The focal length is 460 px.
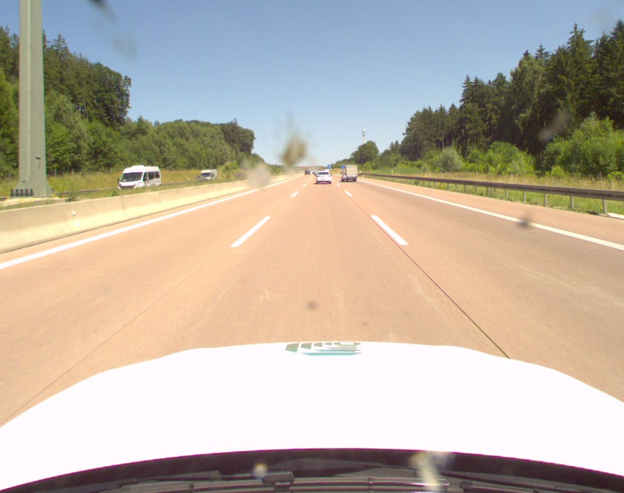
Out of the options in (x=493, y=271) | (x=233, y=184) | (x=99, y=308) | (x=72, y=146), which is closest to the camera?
(x=99, y=308)

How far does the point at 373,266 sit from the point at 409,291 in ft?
4.84

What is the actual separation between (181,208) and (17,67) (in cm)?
860

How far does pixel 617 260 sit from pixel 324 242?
5.16 metres

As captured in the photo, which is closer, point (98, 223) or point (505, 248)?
point (505, 248)

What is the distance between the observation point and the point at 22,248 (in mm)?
9971

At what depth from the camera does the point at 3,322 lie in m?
5.06

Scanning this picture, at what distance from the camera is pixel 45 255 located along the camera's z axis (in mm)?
9039

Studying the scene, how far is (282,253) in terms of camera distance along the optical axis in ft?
28.5

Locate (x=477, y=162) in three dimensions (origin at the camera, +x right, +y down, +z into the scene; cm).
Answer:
(2614, -1322, 7182)

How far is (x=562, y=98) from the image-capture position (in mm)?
73580

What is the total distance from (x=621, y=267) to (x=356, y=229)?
6.03 m

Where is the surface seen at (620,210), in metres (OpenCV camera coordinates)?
(10.35, -1.22, 15.50)

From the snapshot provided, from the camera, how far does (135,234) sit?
11788 mm

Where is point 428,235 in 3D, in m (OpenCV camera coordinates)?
(2.62, -0.29, 10.55)

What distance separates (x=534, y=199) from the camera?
20.1m

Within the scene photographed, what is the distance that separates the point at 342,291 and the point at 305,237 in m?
4.75

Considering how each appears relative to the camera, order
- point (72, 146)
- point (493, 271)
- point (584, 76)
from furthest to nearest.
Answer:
point (584, 76) → point (72, 146) → point (493, 271)

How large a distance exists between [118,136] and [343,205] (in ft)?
226

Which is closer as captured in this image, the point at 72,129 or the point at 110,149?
the point at 72,129

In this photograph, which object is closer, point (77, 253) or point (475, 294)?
point (475, 294)

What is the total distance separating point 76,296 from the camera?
611cm

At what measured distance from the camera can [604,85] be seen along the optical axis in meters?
74.0
